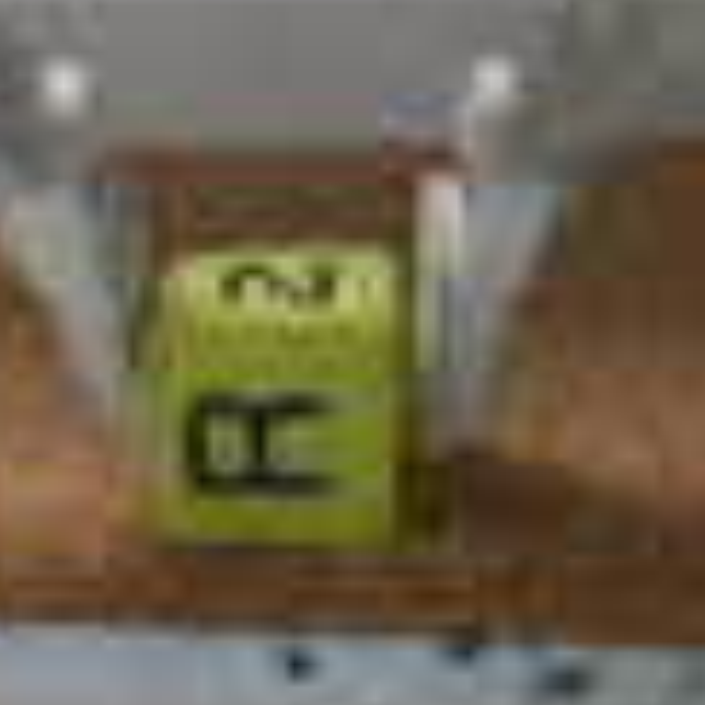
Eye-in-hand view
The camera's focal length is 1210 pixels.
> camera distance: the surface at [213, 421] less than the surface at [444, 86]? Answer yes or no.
yes
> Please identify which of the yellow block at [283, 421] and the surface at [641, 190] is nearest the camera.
It's the yellow block at [283, 421].
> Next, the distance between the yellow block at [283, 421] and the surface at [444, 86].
Around 29.1 cm, point to point.
